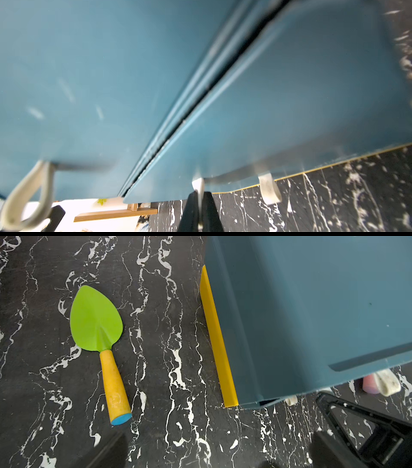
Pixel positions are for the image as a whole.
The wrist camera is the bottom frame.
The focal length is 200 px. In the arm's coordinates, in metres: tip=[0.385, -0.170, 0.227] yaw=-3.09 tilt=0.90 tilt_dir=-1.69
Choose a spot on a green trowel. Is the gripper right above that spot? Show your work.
Green trowel: at (97, 319)
Going straight down, the gripper lands at: (189, 430)
Gap right in the picture ≈ -0.155 m
Gap up in the picture ≈ 0.149 m
Picture right, in the arm's axes = (cos(yaw), sin(yaw)) = (cos(-3.09), sin(-3.09)) = (-0.999, -0.052)
Picture up, in the arm's axes = (-sin(yaw), cos(yaw)) = (0.052, -0.999)
Move = gap right × picture right + gap up × picture up = -0.155 × (-0.999, -0.052) + 0.149 × (0.052, -0.999) = (0.163, -0.141) m
Target = tip + move = (0.385, -0.170) + (0.163, -0.141) = (0.548, -0.311) m
Length of the move = √(0.163² + (-0.141)²) = 0.216 m
Lined up (within 0.02 m)? 0.216 ≥ 0.02, so no
